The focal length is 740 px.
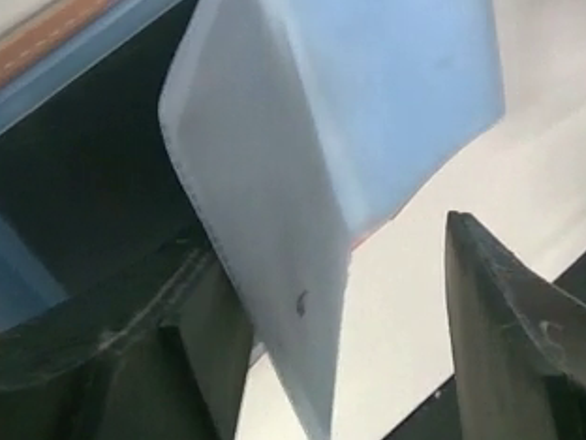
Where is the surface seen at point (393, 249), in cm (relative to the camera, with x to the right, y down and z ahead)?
(3.1, 0.9, 22.6)

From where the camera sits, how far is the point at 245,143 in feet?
0.418

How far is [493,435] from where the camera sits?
0.094 m

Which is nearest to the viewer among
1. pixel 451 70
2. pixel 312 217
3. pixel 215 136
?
pixel 215 136

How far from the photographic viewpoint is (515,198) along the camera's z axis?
27.4 centimetres

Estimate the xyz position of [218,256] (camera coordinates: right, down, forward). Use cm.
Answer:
(-1.1, 0.6, 12.0)

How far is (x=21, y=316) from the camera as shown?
5.50 inches

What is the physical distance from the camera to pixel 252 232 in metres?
0.127

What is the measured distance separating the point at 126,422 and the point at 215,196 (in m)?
0.041

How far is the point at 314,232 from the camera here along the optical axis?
161 mm

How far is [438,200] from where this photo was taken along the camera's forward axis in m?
0.235

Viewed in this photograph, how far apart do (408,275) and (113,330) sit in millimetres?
162

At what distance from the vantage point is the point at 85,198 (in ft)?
0.456

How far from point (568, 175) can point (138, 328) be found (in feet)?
0.834

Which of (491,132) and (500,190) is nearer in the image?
(491,132)

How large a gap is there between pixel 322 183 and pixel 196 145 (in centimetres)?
6.5

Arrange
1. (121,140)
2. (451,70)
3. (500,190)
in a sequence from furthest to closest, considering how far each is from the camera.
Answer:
(500,190)
(451,70)
(121,140)

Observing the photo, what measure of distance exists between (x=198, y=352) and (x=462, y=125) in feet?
0.395

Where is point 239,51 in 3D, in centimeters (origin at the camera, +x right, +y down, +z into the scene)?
(-0.9, -2.9, 12.8)

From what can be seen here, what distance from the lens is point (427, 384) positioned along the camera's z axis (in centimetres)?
27.8

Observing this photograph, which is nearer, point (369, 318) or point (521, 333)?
point (521, 333)

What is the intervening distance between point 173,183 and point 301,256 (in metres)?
0.029
